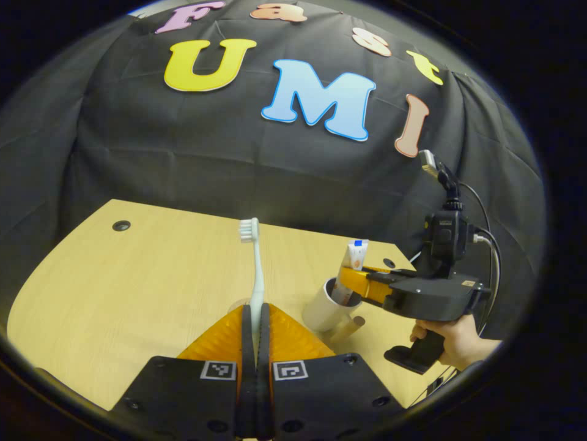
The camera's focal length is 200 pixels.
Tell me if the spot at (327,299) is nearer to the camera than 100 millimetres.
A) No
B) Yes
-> A
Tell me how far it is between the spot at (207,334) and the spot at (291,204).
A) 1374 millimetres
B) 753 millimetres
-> B
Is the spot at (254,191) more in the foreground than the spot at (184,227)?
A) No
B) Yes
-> A
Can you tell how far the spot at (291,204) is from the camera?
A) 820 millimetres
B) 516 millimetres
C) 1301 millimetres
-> A
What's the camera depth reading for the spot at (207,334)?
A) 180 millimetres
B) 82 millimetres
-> B
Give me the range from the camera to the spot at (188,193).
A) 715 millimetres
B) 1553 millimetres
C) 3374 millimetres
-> A
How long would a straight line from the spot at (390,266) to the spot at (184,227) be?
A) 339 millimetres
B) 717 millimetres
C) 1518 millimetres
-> B
